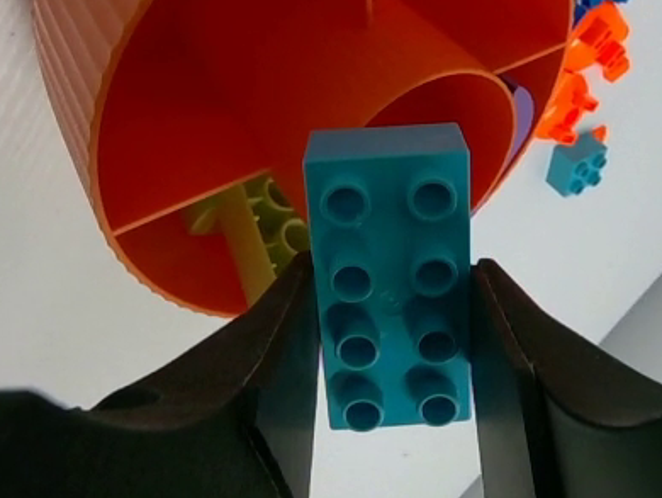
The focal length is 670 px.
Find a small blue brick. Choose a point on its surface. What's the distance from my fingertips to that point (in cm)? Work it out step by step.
Where the fingertips would meet: at (395, 260), depth ~ 14.9 cm
Small blue brick: at (577, 164), depth ~ 43.5 cm
Ahead = object depth - fingertip depth = 43.5 - 14.9 = 28.6 cm
Right of the fingertips ~ 11.4 cm
Down from the fingertips ~ -2.1 cm
Distance = sqrt(ahead**2 + right**2 + down**2) = sqrt(28.6**2 + 11.4**2 + (-2.1)**2) = 30.9 cm
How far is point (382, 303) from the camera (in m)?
0.134
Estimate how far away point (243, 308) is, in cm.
19.7
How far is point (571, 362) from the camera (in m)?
0.083
